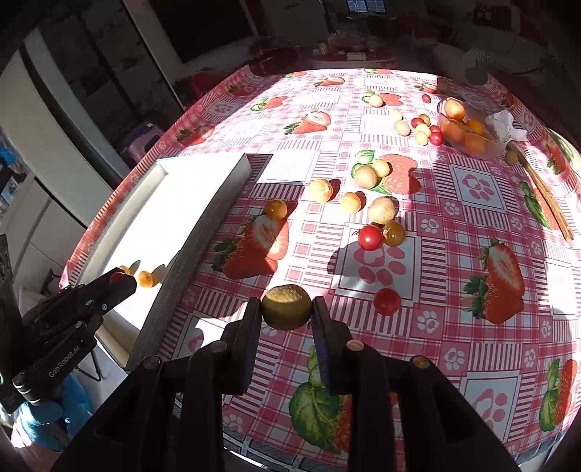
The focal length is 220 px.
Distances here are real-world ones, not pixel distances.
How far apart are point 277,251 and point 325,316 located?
0.120 meters

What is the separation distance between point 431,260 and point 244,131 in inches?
14.61

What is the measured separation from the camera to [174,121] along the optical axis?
1622mm

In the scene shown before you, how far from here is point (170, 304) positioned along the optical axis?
0.198m

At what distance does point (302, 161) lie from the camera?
278mm

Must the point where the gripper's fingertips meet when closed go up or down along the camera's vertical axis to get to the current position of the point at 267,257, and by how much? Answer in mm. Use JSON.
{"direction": "up", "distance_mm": 28}

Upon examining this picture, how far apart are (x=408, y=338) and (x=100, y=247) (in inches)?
16.50

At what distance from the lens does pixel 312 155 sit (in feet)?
0.921

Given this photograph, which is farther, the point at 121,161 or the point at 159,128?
the point at 159,128

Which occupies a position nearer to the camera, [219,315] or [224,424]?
[224,424]

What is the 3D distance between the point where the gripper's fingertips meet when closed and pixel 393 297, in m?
0.081

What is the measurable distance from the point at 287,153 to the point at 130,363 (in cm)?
31.6

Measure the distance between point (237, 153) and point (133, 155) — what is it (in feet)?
4.280

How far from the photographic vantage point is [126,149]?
3.403 ft

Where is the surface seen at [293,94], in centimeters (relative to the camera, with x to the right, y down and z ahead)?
(2.2, -35.4, 42.9)

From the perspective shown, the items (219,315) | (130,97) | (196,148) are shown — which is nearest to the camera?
(219,315)

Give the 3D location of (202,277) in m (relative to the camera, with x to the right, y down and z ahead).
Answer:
(-0.086, 0.031, 0.220)

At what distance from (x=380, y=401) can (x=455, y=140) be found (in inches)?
12.55

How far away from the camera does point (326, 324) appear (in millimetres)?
95

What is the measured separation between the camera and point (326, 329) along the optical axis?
91 mm

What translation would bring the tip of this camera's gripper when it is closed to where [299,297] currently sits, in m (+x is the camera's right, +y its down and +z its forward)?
(0.006, -0.011, -0.016)

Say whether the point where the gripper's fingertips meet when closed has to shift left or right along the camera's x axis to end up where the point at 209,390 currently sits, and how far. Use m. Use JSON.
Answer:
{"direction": "left", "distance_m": 0.024}

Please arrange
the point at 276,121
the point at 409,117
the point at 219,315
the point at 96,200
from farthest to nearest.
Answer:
1. the point at 96,200
2. the point at 276,121
3. the point at 409,117
4. the point at 219,315

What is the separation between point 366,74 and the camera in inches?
17.08

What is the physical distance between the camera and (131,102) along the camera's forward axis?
1154 mm

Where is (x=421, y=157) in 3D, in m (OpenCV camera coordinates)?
(0.177, -0.118, 0.232)
